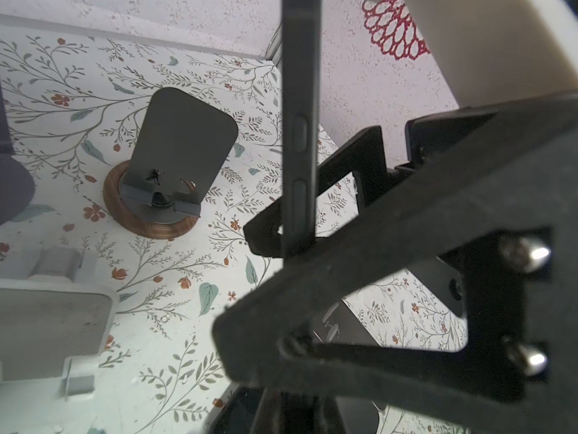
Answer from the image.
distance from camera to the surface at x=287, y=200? 67 mm
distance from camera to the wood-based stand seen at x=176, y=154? 247 mm
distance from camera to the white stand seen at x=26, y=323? 149 mm
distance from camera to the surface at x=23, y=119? 283 mm
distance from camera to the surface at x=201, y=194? 282 mm
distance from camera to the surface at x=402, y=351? 68 mm
